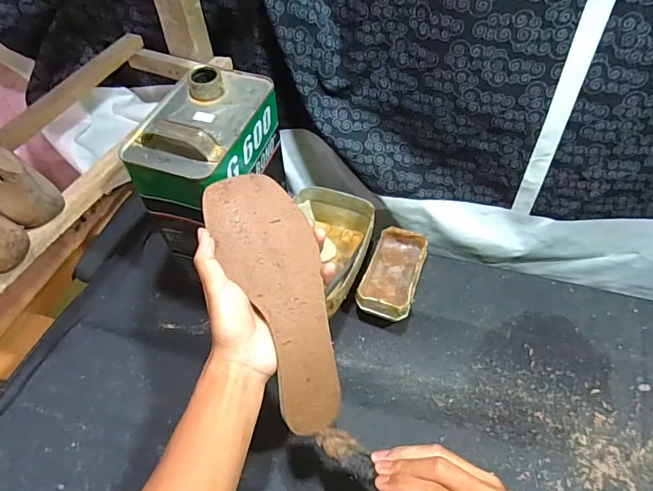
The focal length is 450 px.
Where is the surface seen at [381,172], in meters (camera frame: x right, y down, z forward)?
(0.092, -0.123, 0.748)

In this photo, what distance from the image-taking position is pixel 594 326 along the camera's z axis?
56.1 cm

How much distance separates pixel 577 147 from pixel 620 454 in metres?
0.396

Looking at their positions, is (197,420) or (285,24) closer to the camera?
(197,420)

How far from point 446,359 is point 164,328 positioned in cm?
37.7

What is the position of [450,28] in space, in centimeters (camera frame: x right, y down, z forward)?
(15.6, -27.2, 55.4)

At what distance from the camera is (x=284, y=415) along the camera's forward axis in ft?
1.271

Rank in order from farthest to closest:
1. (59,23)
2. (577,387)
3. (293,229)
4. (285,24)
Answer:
(59,23)
(285,24)
(577,387)
(293,229)

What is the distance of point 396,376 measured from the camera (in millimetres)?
566

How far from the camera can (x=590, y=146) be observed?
2.049 ft

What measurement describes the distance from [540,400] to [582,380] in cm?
5.7

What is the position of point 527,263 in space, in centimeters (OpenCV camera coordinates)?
(38.3, 3.4, 84.6)

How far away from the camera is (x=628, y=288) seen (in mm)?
851

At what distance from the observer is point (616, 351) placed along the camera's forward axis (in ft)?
1.776

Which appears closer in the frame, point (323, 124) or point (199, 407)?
point (199, 407)

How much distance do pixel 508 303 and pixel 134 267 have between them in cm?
52.2

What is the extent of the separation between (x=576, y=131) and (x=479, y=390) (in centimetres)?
37.8

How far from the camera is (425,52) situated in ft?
1.966

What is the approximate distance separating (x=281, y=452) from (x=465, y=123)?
0.504m

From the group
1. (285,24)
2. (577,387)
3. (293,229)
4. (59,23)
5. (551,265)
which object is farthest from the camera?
(551,265)

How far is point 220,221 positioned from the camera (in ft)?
1.299

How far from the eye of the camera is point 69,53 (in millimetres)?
746

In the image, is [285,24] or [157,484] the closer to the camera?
[157,484]
